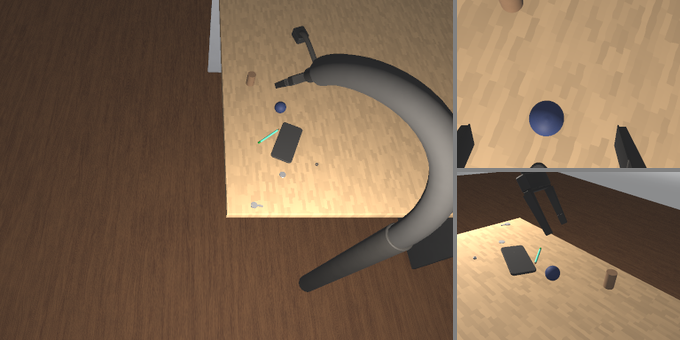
Could you estimate how far the ball at <546, 118> is from the camera?
1: 10.5 centimetres
2: 26.8 centimetres
3: 16.8 centimetres
Answer:
2
How far away from the viewer does pixel <482, 99> sit?
1: 30.3 centimetres
2: 16.6 centimetres
Answer:
1
Depth estimate for pixel <653, 33>, please.
1: 17.6 centimetres
2: 4.9 centimetres
3: 9.2 centimetres
4: 33.5 centimetres
Answer:
4
How far from the camera would you say pixel <494, 150> is?
1: 20.8 centimetres
2: 14.4 centimetres
3: 30.1 centimetres
4: 43.4 centimetres
Answer:
3
Can you tell how far pixel <619, 94> is from the camera?
1: 19.6 centimetres
2: 32.4 centimetres
3: 7.2 centimetres
4: 11.9 centimetres
Answer:
2
Pixel <635, 12>: less than 79 centimetres from camera?
1: Yes
2: No
Answer:
1
For this image, determine the depth of pixel <461, 117>.
1: 61.3 centimetres
2: 126.1 centimetres
3: 14.5 centimetres
4: 29.9 centimetres
Answer:
4
